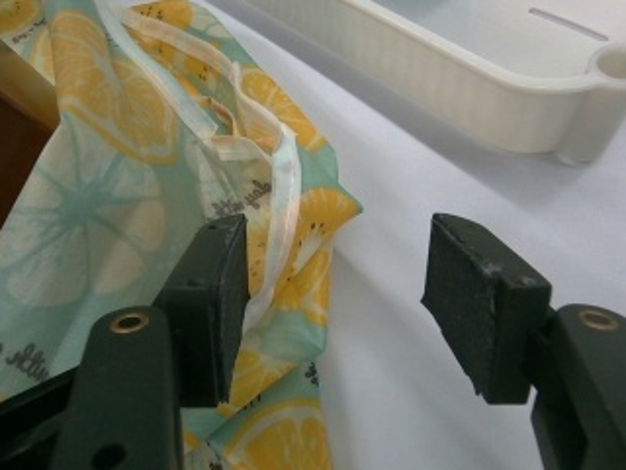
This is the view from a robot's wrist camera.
The tray located at x=488, y=89 appears at a camera distance of 5.4 inches.
The estimated depth of the surface at x=94, y=57 from the camera is 4.2 inches.
For the surface at x=59, y=347 versus the surface at x=329, y=445, the deeper object is the surface at x=329, y=445.
The range from the camera to the surface at x=509, y=337 is 2.7 inches.
In camera coordinates, the surface at x=10, y=239 has a depth of 3.4 inches.
The surface at x=202, y=185 and the surface at x=466, y=38 differ in depth, and the closer of them is the surface at x=202, y=185.
